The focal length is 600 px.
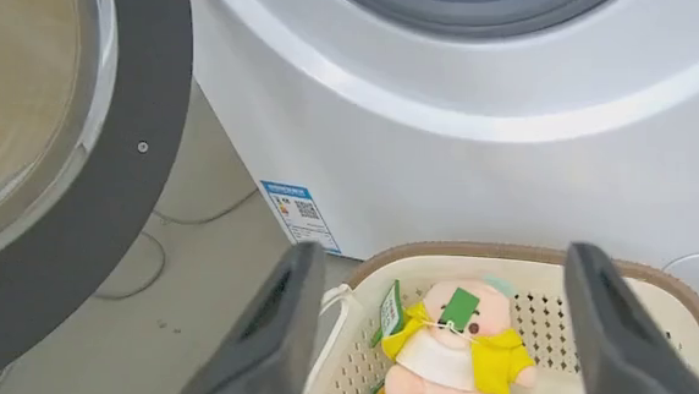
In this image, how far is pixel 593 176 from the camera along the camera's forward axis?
43.7 cm

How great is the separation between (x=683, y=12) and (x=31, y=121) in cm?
44.4

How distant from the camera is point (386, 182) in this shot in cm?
57.2

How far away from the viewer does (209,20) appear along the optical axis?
550mm

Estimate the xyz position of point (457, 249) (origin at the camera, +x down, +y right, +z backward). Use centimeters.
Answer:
(4.4, 9.2, -49.9)

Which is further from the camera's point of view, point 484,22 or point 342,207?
point 342,207

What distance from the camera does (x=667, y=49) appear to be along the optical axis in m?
0.359

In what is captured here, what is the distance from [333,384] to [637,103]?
32.4cm

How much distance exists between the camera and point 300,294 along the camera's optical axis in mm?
97

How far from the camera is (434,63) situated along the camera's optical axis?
1.527 feet

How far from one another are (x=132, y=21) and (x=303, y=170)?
0.224 m

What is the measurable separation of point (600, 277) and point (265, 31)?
1.544 ft

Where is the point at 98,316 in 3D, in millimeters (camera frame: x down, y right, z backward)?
(163, -337, -849)

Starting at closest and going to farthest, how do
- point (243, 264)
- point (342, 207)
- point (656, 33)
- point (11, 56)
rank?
point (656, 33), point (11, 56), point (342, 207), point (243, 264)

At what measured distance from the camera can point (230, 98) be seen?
61.5 cm

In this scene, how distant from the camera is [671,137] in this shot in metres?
0.379

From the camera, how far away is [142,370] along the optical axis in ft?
2.447

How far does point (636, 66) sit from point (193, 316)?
609mm

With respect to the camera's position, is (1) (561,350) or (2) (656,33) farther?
(1) (561,350)

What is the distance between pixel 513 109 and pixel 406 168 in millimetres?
124

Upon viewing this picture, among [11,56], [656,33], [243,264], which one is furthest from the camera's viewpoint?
[243,264]

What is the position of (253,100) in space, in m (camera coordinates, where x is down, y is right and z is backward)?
(-0.092, -0.090, -0.598)
